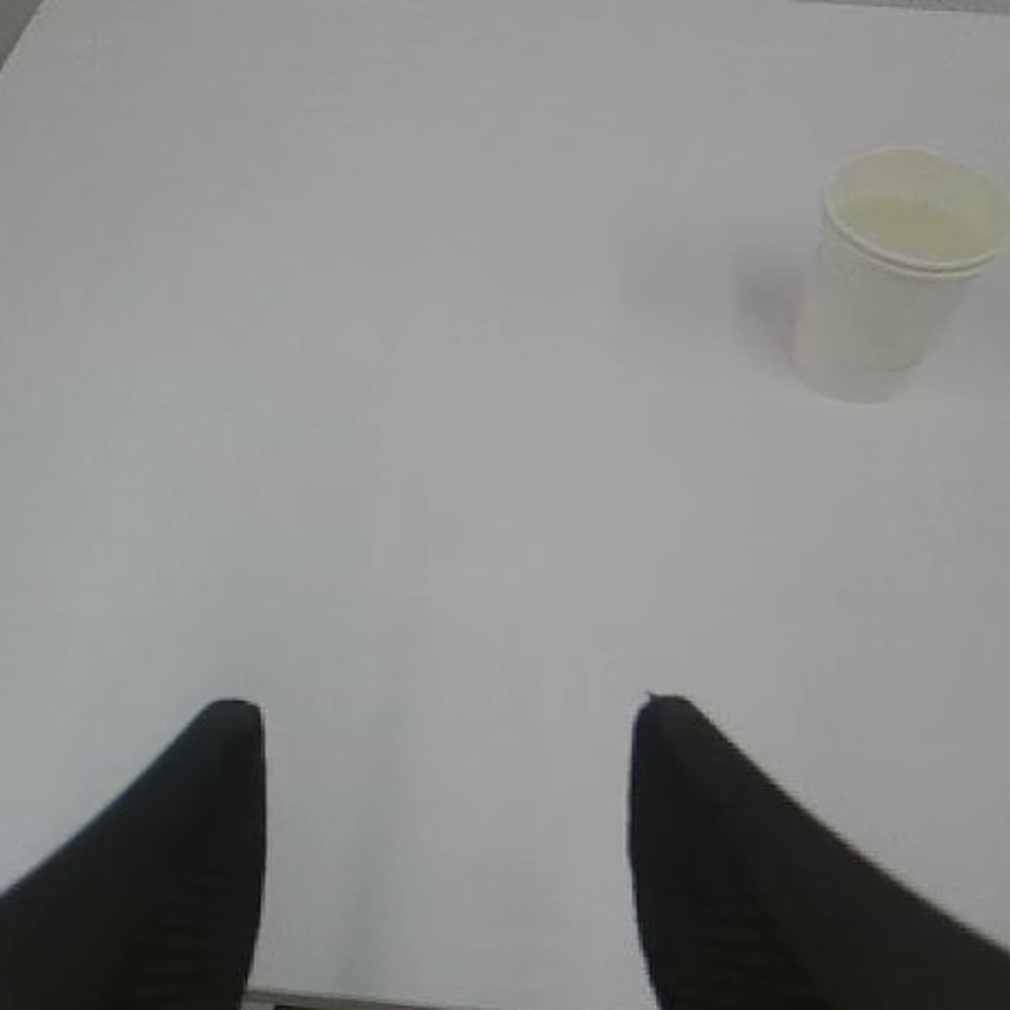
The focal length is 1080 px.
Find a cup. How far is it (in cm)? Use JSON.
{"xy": [918, 222], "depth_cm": 44.4}
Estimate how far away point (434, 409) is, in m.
0.461
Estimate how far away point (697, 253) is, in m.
0.523
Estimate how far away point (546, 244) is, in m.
0.527
